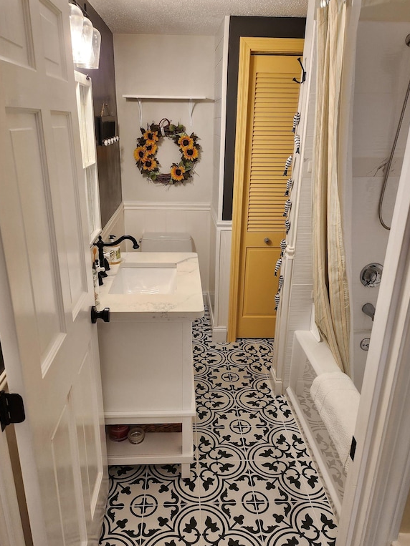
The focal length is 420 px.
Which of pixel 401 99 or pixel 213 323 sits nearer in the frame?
pixel 401 99

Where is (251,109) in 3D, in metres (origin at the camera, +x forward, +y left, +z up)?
(2.94, -0.32, 1.13)

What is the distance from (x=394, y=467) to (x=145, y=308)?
1.13 metres

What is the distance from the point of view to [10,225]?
2.76 feet

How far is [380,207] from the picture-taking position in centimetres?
231

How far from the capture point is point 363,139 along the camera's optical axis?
220 cm

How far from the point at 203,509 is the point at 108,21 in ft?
10.1

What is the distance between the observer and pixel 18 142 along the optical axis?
917 mm

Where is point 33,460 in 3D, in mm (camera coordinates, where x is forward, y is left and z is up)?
(982, 407, -445)

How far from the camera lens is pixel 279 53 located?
2835mm

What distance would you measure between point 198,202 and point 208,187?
162mm

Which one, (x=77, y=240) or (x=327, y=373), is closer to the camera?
(x=77, y=240)

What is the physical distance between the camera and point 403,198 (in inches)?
32.7

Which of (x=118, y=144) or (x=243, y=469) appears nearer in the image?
(x=243, y=469)

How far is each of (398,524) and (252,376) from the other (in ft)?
6.37

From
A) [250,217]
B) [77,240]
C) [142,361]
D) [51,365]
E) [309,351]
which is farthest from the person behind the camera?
[250,217]

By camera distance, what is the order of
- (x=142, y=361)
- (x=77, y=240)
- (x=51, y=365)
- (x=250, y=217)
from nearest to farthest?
1. (x=51, y=365)
2. (x=77, y=240)
3. (x=142, y=361)
4. (x=250, y=217)

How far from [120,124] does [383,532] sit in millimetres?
3350

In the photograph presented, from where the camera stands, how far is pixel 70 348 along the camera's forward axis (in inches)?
50.8

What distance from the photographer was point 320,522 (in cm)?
185

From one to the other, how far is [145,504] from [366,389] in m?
1.40

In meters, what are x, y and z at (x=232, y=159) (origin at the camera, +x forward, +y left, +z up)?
(3.08, -0.20, 0.82)

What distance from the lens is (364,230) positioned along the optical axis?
235 centimetres
